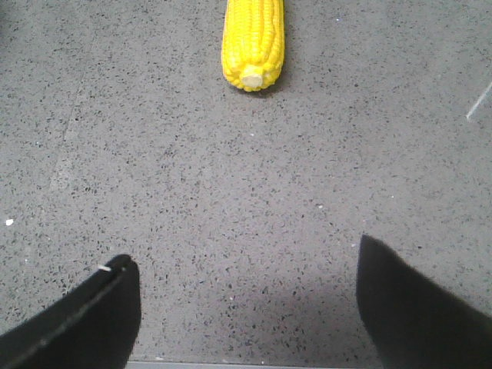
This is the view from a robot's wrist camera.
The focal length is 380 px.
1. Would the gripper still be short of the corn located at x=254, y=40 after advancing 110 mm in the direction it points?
yes
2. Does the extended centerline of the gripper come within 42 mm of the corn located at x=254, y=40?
no
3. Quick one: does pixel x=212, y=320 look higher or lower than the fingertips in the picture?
lower
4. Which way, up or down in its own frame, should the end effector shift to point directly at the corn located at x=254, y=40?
up
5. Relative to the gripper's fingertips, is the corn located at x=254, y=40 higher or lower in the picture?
higher
